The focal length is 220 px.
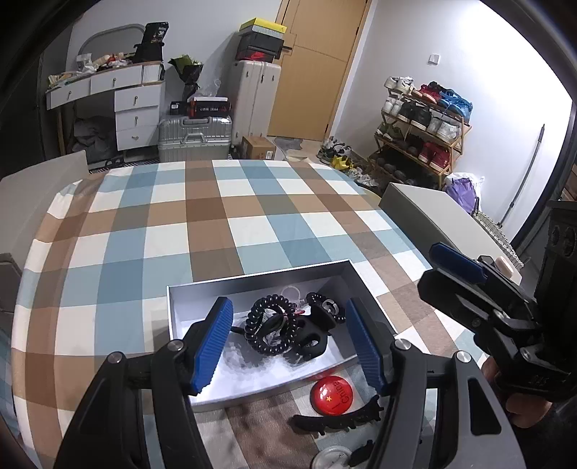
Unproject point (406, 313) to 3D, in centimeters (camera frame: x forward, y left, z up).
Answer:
(27.2, -16.6, -9.4)

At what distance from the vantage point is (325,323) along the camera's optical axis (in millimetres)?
197

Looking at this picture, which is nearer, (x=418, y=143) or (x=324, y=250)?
(x=324, y=250)

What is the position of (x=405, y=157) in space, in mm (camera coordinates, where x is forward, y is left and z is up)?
(1410, -879, 669)

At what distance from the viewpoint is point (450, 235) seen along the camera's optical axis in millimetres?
385

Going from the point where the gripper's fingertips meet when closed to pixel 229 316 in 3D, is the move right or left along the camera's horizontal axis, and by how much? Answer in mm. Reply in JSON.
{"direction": "left", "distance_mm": 31}

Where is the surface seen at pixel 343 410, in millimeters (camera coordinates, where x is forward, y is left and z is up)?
(162, -51, -154)

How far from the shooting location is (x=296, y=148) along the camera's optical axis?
194.2cm

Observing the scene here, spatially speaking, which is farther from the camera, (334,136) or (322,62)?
(334,136)

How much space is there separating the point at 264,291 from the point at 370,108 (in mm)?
2232

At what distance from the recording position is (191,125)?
1.089 meters

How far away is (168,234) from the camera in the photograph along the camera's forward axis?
0.279 metres

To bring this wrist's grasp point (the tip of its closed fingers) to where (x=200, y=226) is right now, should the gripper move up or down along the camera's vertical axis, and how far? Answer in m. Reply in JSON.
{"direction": "up", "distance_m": 0.065}

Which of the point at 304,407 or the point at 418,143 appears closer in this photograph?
the point at 304,407

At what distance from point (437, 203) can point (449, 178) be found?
89.5 centimetres

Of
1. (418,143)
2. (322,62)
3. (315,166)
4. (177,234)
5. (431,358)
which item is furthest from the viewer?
(322,62)

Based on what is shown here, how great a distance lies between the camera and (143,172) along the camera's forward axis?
380 mm

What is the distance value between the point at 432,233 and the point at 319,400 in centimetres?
40.2

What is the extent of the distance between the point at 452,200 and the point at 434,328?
0.550 meters

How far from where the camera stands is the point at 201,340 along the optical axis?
7.7 centimetres

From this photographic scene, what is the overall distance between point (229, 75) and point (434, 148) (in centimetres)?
162.6

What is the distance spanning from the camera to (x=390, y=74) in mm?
1415

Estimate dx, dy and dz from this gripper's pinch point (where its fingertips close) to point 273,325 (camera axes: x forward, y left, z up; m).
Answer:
(0.050, 0.013, -0.032)

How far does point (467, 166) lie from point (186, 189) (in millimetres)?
1611

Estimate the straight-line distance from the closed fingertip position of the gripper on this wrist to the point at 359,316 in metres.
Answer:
0.048

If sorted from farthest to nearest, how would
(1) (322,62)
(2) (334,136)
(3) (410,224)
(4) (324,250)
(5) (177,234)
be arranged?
(2) (334,136) > (1) (322,62) > (3) (410,224) > (4) (324,250) > (5) (177,234)

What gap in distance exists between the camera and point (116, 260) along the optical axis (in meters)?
0.223
